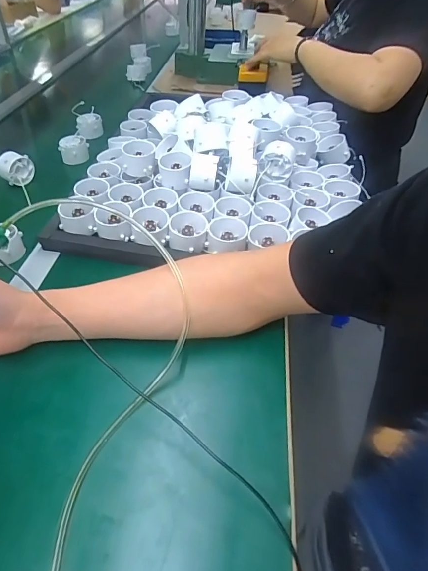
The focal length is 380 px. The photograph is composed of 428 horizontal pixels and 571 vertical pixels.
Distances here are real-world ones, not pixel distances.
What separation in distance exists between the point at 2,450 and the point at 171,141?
0.449 meters

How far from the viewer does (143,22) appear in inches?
76.48

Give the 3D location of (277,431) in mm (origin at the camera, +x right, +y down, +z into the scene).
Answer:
(56, 130, 367)

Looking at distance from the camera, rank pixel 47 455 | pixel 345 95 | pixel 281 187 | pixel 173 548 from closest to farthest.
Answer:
1. pixel 173 548
2. pixel 47 455
3. pixel 281 187
4. pixel 345 95

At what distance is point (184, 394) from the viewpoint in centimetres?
37.8

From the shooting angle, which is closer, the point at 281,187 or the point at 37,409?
the point at 37,409

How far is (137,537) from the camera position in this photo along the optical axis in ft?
0.964

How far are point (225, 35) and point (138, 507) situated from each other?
1.177m

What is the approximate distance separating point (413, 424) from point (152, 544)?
220 millimetres

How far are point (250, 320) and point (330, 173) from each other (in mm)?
318

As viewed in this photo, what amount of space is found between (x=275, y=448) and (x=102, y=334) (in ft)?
0.647

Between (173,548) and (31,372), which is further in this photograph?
(31,372)

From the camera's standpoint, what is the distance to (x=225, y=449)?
35.1 cm

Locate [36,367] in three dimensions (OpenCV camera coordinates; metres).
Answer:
(-0.178, 0.081, 0.372)

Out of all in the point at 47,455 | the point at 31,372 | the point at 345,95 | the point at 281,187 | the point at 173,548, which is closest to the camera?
the point at 173,548

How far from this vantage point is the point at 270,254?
395mm

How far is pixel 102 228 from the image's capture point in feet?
1.576

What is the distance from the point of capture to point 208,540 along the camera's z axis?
0.300 meters

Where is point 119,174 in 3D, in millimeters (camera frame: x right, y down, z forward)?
(-143, -168, 550)

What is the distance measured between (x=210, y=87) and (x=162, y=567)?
3.113 feet

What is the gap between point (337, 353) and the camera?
62.9cm

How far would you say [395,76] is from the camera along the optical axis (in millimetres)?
676

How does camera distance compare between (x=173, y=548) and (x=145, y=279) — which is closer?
(x=173, y=548)
